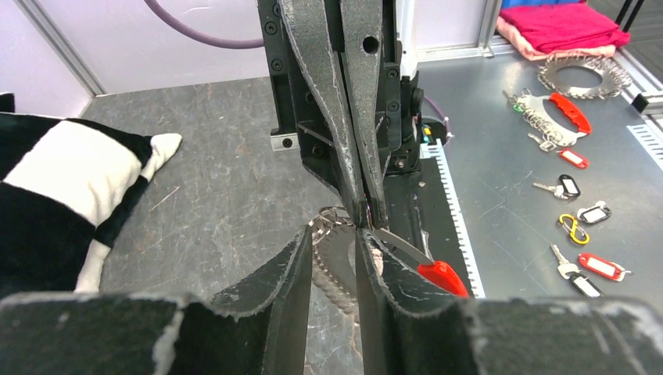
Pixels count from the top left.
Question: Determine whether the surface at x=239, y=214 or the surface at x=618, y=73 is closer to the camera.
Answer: The surface at x=239, y=214

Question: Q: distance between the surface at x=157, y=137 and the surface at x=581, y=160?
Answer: Roughly 80.1 centimetres

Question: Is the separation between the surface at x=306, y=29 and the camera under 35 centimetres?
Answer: Yep

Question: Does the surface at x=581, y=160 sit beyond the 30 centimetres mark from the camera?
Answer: Yep

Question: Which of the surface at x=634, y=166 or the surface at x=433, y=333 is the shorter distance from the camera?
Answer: The surface at x=433, y=333

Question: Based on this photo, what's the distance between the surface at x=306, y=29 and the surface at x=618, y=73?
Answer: Roughly 83.4 centimetres

